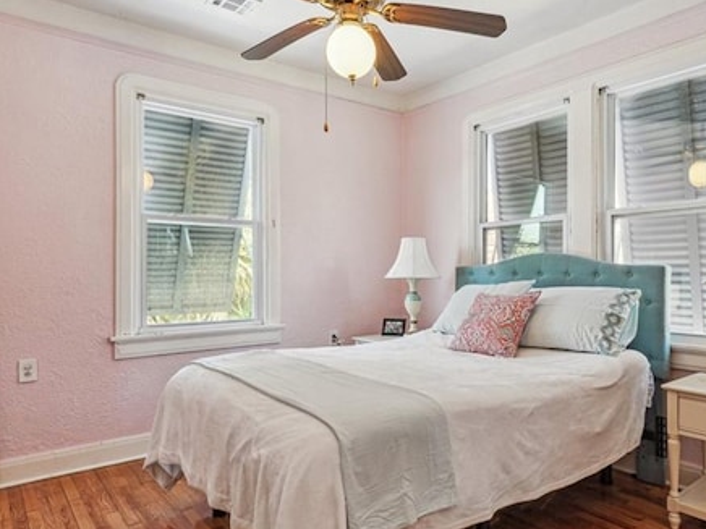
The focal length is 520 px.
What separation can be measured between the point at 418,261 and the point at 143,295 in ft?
5.99

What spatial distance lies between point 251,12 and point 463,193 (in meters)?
1.86

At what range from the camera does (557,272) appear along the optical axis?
10.2 feet

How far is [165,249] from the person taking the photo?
3.60 meters

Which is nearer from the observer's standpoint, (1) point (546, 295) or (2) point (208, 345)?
(1) point (546, 295)

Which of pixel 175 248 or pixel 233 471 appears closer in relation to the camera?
pixel 233 471

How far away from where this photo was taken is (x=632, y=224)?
2916mm

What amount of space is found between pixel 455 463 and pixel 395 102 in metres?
3.46

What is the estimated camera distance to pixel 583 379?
211cm

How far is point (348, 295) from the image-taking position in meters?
4.23

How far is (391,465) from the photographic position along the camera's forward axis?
1.52m

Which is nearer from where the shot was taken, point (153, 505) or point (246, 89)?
point (153, 505)

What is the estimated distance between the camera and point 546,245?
341cm

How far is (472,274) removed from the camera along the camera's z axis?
369 centimetres

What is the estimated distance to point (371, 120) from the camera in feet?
14.4

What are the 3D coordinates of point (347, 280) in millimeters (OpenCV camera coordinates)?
(-30, 133, 4226)

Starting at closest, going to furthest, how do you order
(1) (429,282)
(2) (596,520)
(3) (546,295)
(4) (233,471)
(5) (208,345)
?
(4) (233,471)
(2) (596,520)
(3) (546,295)
(5) (208,345)
(1) (429,282)

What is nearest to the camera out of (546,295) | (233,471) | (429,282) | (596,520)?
(233,471)

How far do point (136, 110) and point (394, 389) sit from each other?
2.55 meters

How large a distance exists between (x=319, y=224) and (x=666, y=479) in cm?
285

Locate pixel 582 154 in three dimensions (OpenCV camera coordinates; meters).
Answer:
(1.41, -0.67, 3.06)

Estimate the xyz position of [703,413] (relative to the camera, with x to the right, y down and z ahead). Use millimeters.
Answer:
(1471, 625, 2010)

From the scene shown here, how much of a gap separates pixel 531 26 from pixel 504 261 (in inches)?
58.3
